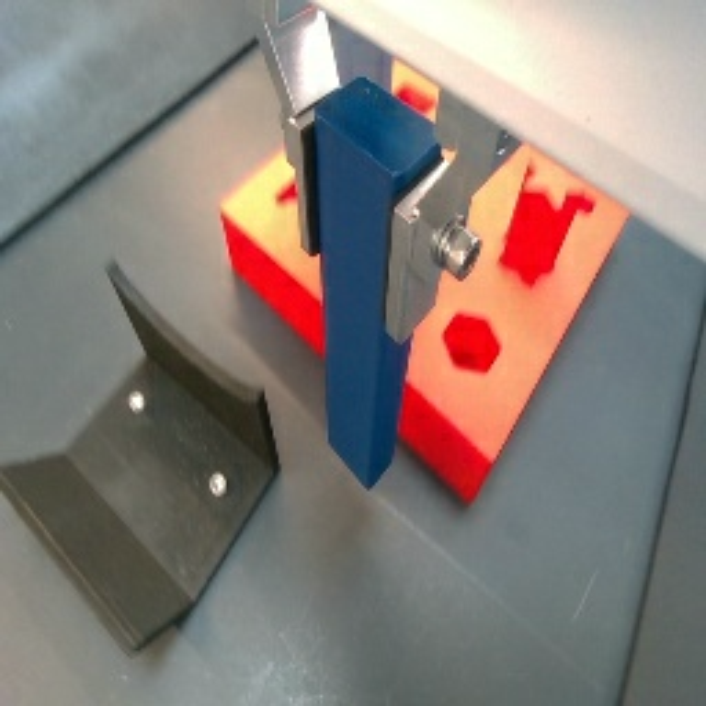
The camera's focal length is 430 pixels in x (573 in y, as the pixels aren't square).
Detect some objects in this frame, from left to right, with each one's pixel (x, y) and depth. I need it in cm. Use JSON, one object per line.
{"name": "black plastic bracket", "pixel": [144, 506], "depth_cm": 26.0}
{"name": "red block with holes", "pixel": [486, 343], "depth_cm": 27.6}

